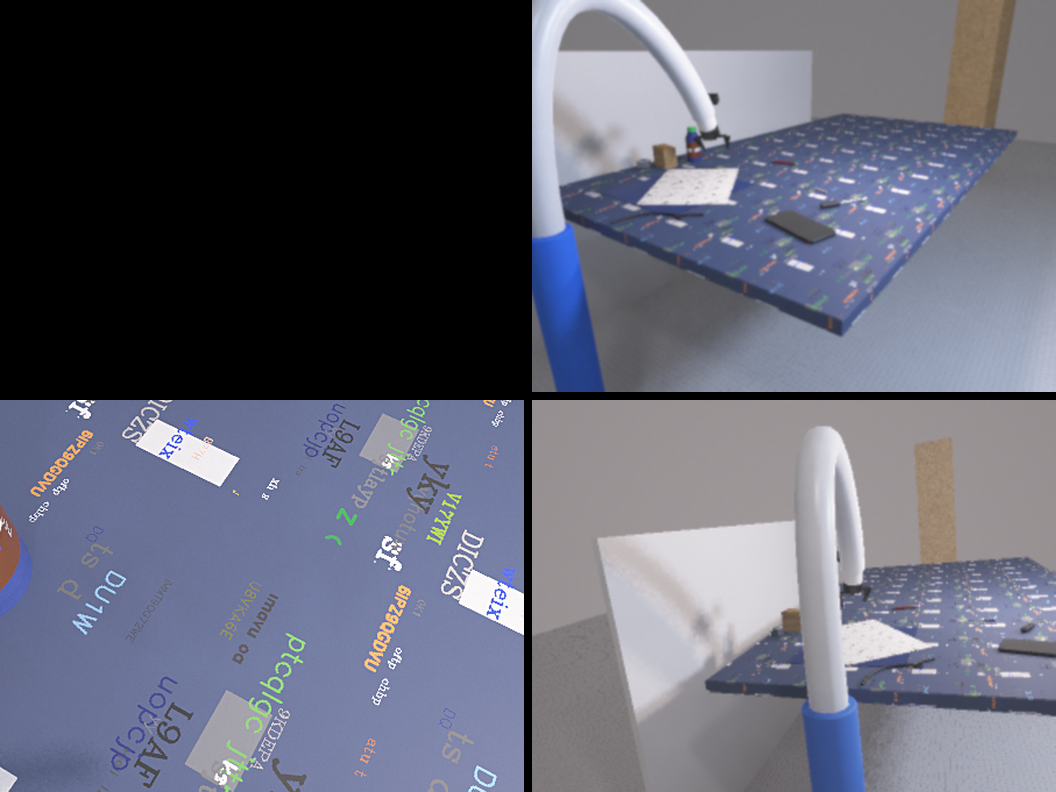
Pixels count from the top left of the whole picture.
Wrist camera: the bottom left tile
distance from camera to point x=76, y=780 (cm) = 18.2
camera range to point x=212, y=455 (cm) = 24.2
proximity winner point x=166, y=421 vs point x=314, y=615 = point x=314, y=615
